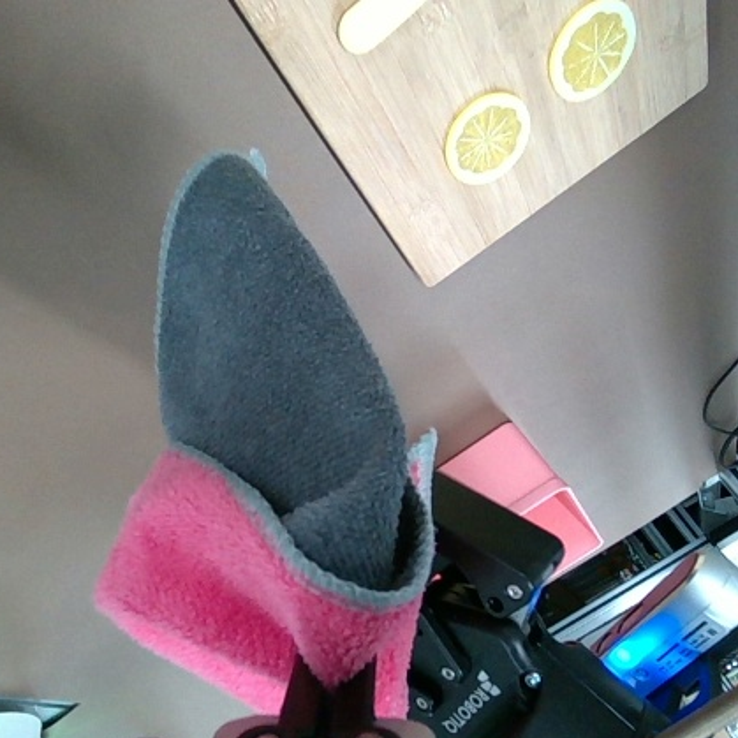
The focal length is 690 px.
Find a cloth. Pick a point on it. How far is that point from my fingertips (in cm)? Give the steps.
Where the fingertips would meet: at (334, 688), depth: about 16.4 cm
Cloth: at (275, 541), depth: about 13.1 cm
Ahead = object depth - fingertip depth = 13.1 - 16.4 = -3.3 cm
Right of the fingertips: about -0.9 cm
Down from the fingertips: about -4.1 cm
Distance = sqrt(ahead^2 + right^2 + down^2) = sqrt((-3.3)^2 + (-0.9)^2 + (-4.1)^2) = 5.3 cm
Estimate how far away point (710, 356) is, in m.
0.83
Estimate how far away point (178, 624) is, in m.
0.15
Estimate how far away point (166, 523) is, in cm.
15.3
